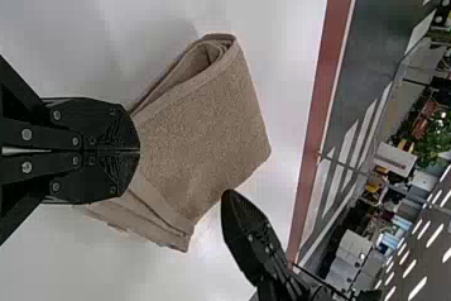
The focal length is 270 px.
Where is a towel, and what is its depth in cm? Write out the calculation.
Pixel: (195, 113)
Edge pixels: (115, 228), (250, 74)
Size in the image = √((250 - 115)² + (228 - 74)²) = 205 px
Actual size ≈ 19.5 cm
Distance = focal length × actual size / size in the image = 270 × 19.5 / 205 = 25.7 cm
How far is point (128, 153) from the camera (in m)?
0.166
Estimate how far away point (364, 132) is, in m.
5.445
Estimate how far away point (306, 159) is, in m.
3.444
